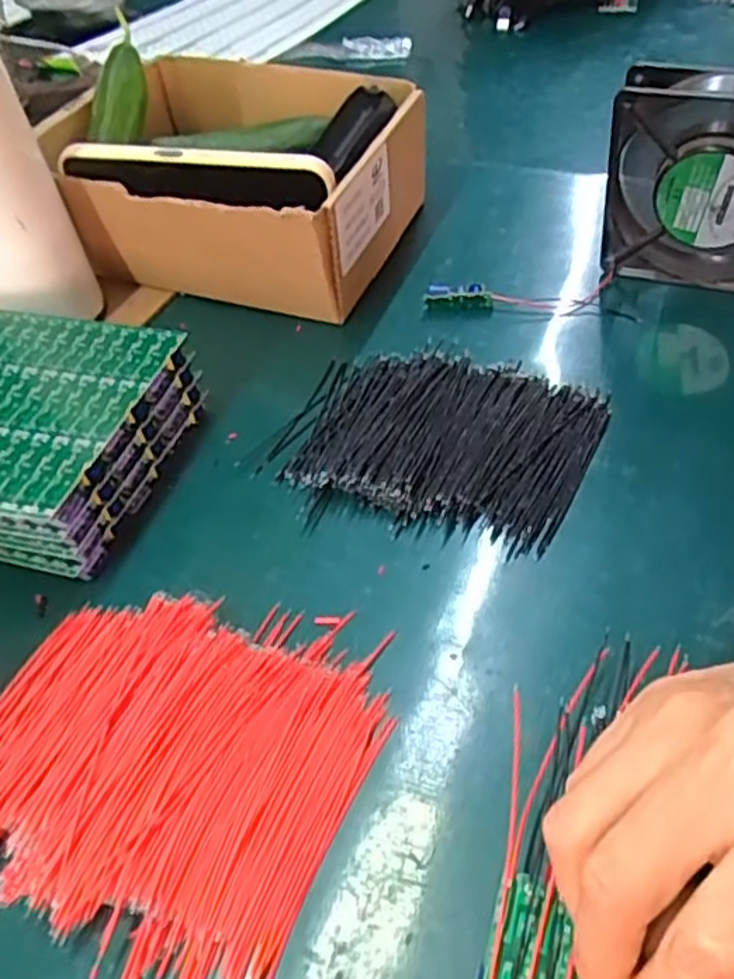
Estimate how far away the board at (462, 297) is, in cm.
50.1
